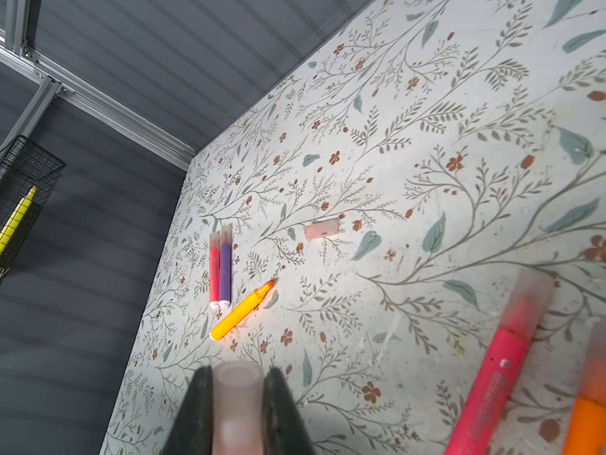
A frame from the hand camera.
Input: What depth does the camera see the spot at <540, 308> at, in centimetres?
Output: Roughly 21.3 centimetres from the viewpoint.
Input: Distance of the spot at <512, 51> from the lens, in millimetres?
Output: 292 millimetres, roughly.
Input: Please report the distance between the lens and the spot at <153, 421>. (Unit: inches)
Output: It's about 18.4 inches away.
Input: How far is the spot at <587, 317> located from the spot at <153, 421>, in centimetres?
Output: Close to 50.7 centimetres.
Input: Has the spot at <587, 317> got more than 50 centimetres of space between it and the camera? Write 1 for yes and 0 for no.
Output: 0
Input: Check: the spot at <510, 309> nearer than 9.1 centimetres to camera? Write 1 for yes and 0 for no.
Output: 0
